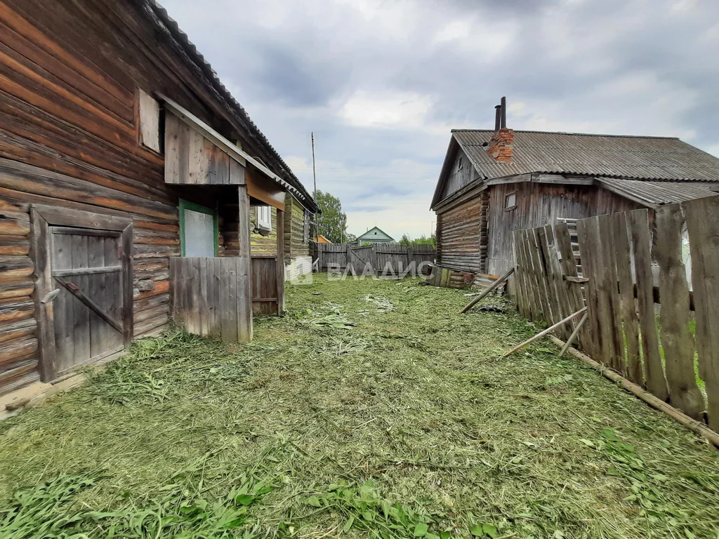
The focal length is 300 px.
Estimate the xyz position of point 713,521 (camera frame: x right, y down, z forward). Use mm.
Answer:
(1941, 1379, 1631)

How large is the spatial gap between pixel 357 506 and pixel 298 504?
1.17 feet

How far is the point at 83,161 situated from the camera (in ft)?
10.7

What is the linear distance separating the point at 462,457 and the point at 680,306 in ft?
7.48

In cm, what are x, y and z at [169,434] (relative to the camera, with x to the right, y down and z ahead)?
(-158, 138, 248)

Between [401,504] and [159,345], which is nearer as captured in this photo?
[401,504]

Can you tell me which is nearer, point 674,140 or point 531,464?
point 531,464

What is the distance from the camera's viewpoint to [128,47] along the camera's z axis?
3.82m

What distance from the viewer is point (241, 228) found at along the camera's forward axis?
15.6 ft

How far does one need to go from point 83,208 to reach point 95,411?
2151 mm

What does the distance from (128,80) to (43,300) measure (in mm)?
2933

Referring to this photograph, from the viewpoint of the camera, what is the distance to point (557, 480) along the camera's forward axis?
6.40 ft

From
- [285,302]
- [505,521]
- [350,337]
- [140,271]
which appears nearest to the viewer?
[505,521]

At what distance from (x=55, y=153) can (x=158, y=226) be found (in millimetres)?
1609

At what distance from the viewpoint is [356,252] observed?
1923 centimetres

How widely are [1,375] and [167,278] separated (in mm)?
2344

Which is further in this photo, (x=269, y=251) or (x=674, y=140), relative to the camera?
(x=674, y=140)

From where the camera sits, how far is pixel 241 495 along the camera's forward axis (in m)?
1.84

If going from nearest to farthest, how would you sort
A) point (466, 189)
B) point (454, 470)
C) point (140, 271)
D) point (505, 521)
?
point (505, 521) < point (454, 470) < point (140, 271) < point (466, 189)

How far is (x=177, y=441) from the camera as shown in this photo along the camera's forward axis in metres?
2.38

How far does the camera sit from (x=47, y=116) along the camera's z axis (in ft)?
9.44

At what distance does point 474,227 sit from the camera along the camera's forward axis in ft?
40.8

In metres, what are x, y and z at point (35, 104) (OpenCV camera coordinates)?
(-3.02, -1.53, 2.77)
